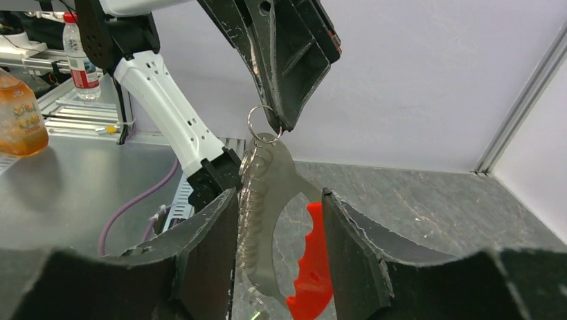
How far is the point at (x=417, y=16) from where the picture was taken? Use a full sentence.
Seen from the camera, the point at (x=417, y=16) lies at a depth of 658 mm.
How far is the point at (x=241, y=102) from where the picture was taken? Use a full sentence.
Seen from the camera, the point at (x=241, y=102) lies at a depth of 752 mm.
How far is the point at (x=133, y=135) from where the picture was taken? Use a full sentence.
Seen from the camera, the point at (x=133, y=135) lies at a depth of 747 mm.
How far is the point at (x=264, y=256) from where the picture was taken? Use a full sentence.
Seen from the camera, the point at (x=264, y=256) lies at a depth of 205 mm.
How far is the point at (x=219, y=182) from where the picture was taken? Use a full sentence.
Seen from the camera, the point at (x=219, y=182) lies at a depth of 443 mm.
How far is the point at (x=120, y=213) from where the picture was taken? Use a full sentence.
Seen from the camera, the point at (x=120, y=213) lies at a depth of 537 mm.
